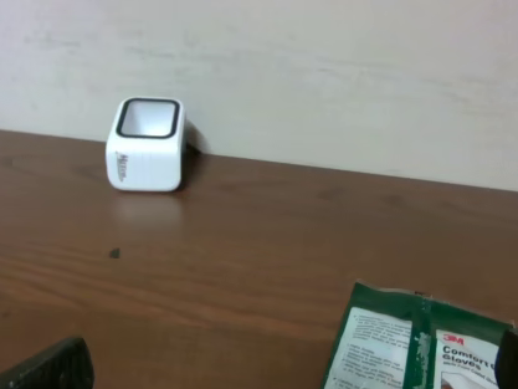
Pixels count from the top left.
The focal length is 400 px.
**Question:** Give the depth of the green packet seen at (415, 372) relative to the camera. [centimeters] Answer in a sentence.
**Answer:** Relative to the camera, the green packet seen at (415, 372) sits at a depth of 28.2 cm.

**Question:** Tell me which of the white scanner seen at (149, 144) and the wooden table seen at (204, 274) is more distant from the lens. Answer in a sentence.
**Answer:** Seen from the camera, of the white scanner seen at (149, 144) and the wooden table seen at (204, 274) the further one is the white scanner.

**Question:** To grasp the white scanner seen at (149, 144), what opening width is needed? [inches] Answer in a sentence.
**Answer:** The real-world width of the white scanner seen at (149, 144) is close to 3.4 in.

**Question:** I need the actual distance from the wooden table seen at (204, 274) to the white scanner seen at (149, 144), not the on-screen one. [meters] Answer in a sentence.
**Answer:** As the crow flies, the wooden table seen at (204, 274) to the white scanner seen at (149, 144) is 0.186 m.

